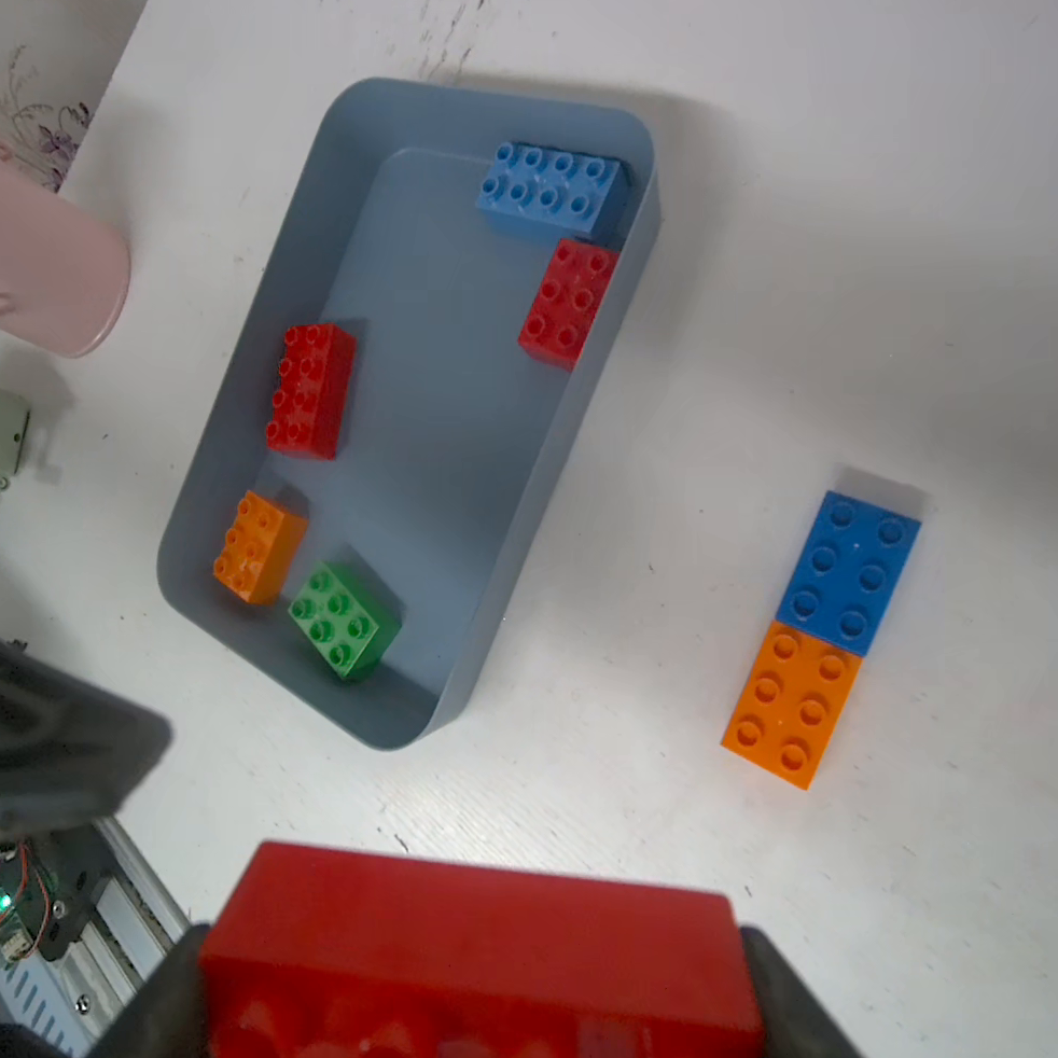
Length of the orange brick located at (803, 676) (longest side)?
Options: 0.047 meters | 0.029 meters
0.047 meters
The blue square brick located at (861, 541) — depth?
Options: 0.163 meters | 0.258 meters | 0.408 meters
0.258 meters
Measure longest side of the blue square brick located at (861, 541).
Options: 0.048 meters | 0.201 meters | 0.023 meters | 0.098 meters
0.048 meters
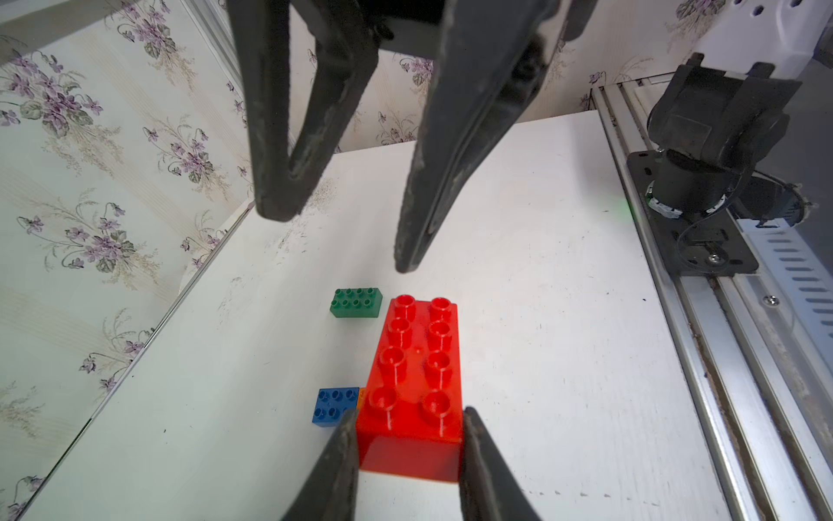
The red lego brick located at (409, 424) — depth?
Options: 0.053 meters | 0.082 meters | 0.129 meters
0.082 meters
